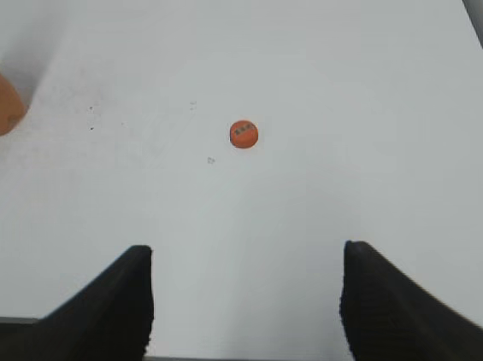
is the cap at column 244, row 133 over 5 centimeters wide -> No
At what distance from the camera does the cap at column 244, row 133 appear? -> Looks like 413 millimeters.
